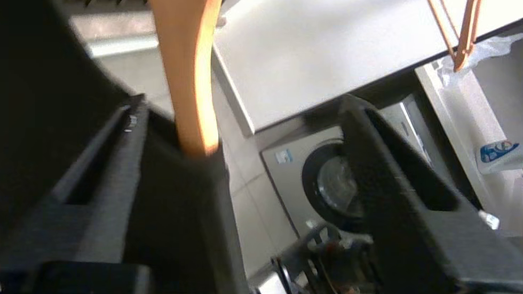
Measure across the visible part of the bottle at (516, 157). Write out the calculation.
True size ≈ 9.3 cm
Opposite edges: (514, 142), (518, 168)
Size in pixels = √((518 - 514)² + (168 - 142)²) = 26 px
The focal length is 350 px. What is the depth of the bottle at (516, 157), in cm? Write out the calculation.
Depth = focal length × true size / size in pixels = 350 × 9.3 / 26 = 125.2 cm
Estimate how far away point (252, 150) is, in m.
1.932
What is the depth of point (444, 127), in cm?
140.5
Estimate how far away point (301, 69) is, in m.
1.553
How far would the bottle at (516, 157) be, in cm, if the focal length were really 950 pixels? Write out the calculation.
Depth = focal length × true size / size in pixels = 950 × 9.3 / 26 = 339.8 cm
